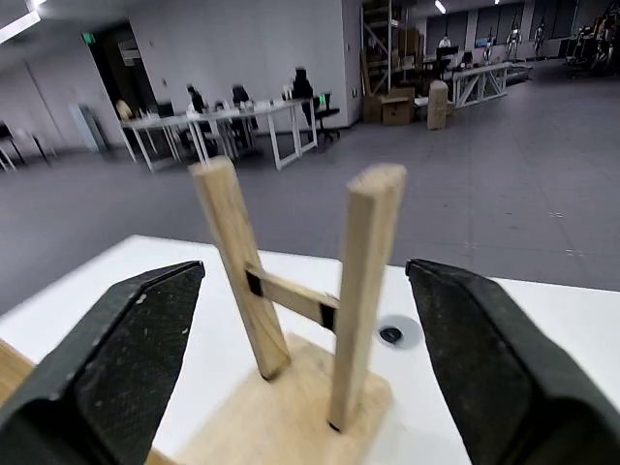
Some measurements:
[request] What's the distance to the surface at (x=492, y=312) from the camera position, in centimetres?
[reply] It's roughly 6.1 centimetres from the lens.
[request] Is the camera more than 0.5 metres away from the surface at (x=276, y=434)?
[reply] No.
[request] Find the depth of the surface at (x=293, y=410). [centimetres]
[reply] Approximately 28.2 centimetres.
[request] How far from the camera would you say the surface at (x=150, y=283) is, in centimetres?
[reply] Roughly 7.2 centimetres from the viewpoint.
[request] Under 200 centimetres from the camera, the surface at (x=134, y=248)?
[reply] Yes.
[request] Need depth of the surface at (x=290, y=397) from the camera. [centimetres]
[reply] Around 29.4 centimetres.
